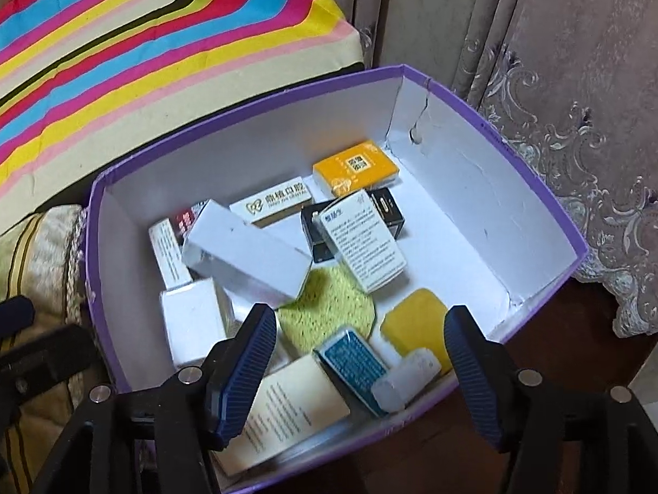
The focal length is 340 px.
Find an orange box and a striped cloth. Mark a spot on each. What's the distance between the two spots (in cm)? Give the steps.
Orange box: pixel (359, 166), depth: about 33.5 cm
Striped cloth: pixel (161, 31), depth: about 35.9 cm
Difference in the image plane: about 35.4 cm
Depth difference = 35.9 - 33.5 = 2.4 cm
Total distance = sqrt(difference in the image plane^2 + depth difference^2) = sqrt(35.4^2 + 2.4^2) = 35.5 cm
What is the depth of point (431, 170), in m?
0.345
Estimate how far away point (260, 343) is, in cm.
10.0
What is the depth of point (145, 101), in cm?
26.6
